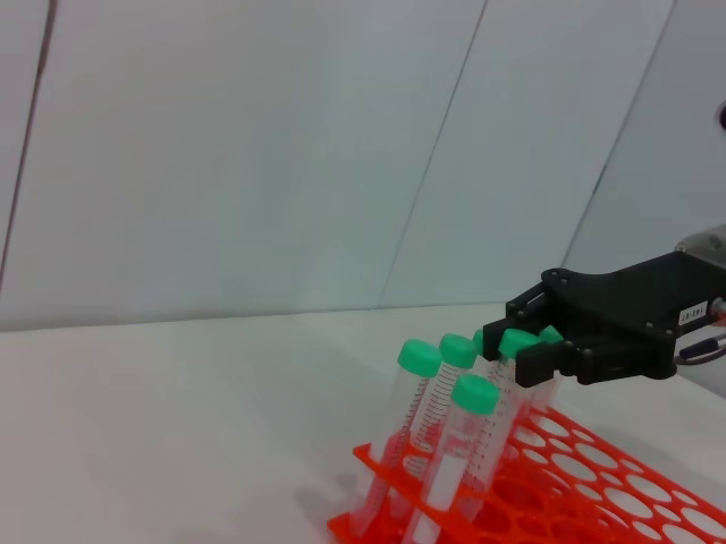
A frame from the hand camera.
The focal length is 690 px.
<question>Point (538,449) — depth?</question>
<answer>44.2 cm</answer>
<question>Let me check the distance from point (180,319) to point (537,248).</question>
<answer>54.7 cm</answer>
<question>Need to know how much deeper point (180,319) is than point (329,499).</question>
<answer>17.3 cm</answer>
